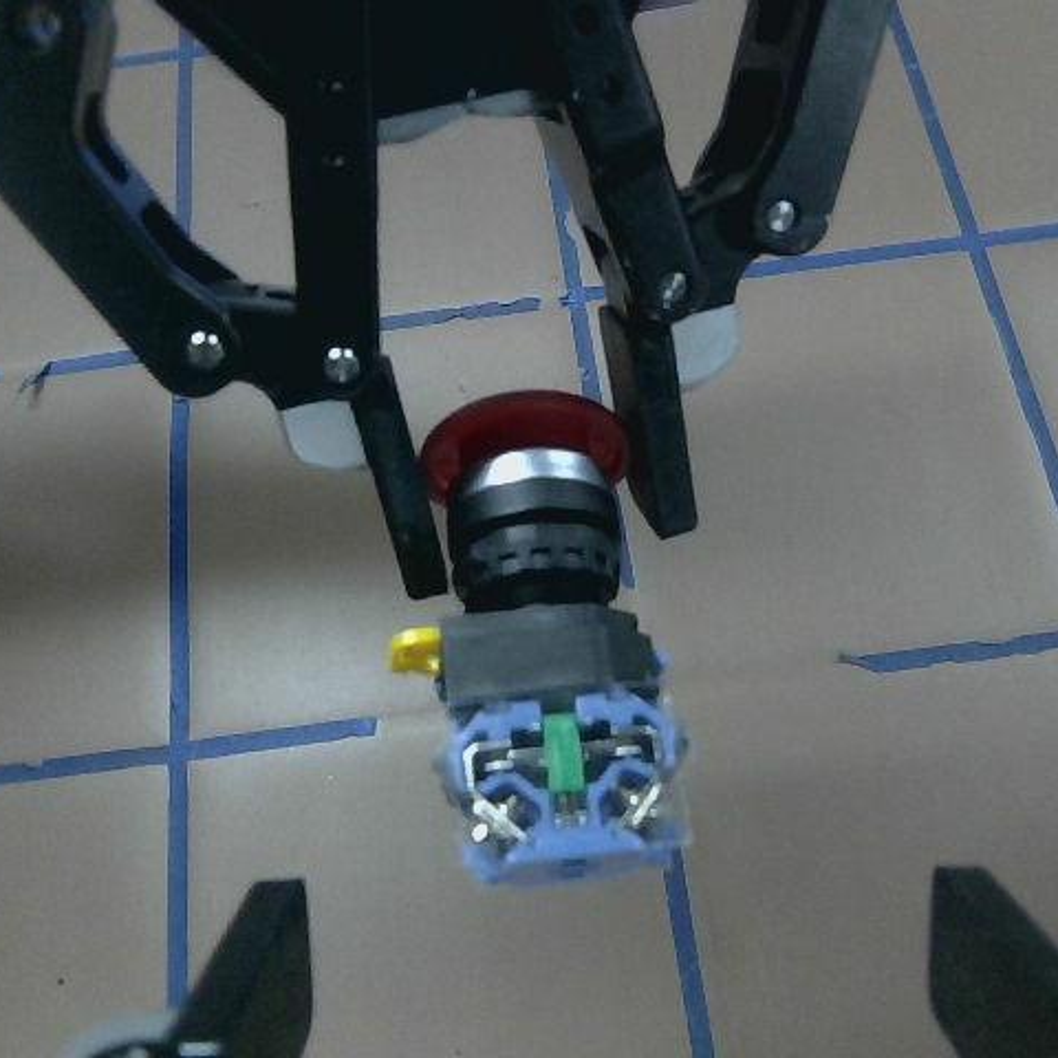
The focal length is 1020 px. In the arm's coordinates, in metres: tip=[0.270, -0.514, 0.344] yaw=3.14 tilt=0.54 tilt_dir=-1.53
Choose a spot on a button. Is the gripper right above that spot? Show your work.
Button: pixel (545, 671)
Where the gripper would land: (614, 899)
Gap right in the image: about -0.009 m
Gap up in the image: about 0.027 m
Image right, in the arm's axes = (cos(yaw), sin(yaw)) = (cos(3.14), sin(3.14)) = (-1.000, 0.002)
Image up, in the arm's axes = (-sin(yaw), cos(yaw)) = (-0.002, -1.000)
Move = gap right * image right + gap up * image up = -0.009 * (-1.000, 0.002) + 0.027 * (-0.002, -1.000) = (0.009, -0.027) m
New position = tip + move = (0.270, -0.514) + (0.009, -0.027) = (0.279, -0.541) m
Length of the move = sqrt(0.009^2 + (-0.027)^2) = 0.028 m
Lined up (within 0.02 m)? 0.028 >= 0.02, so no
